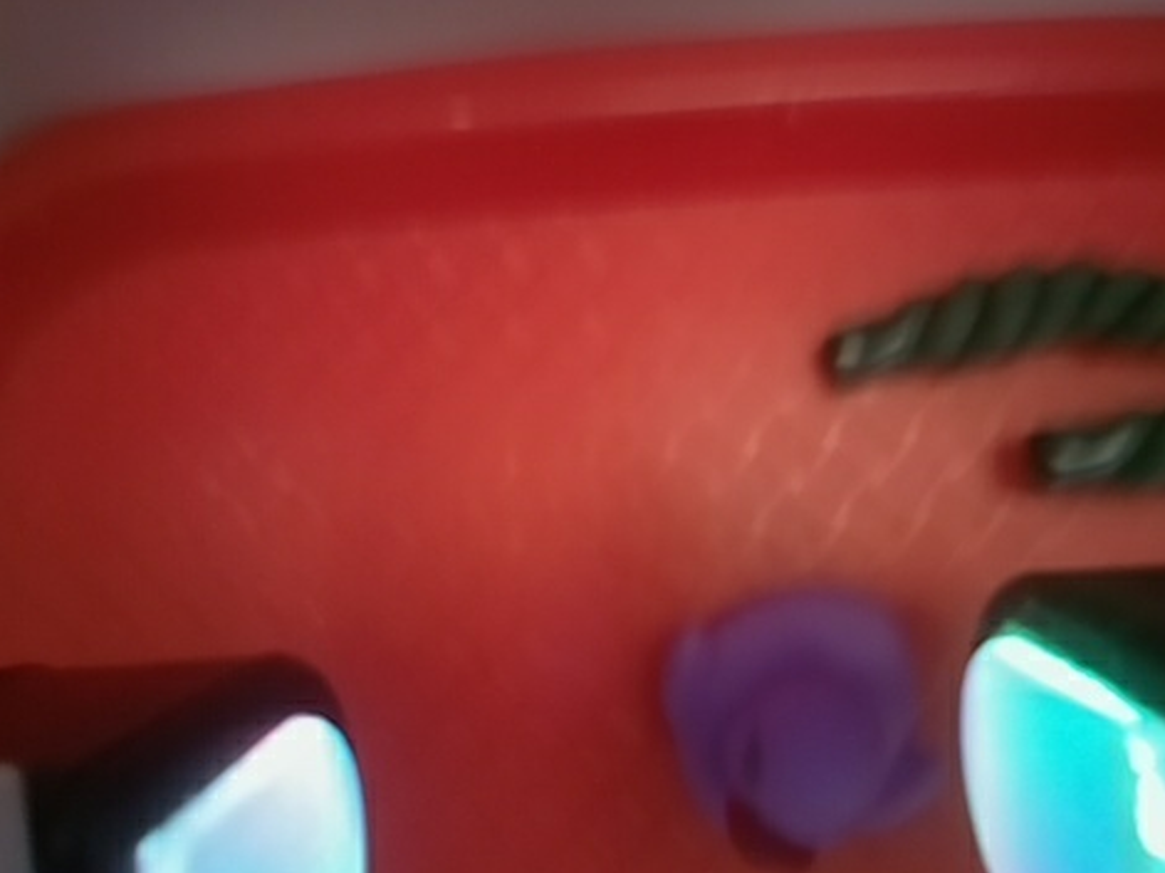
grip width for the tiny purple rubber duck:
3 cm
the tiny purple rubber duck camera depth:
11 cm
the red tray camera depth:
12 cm
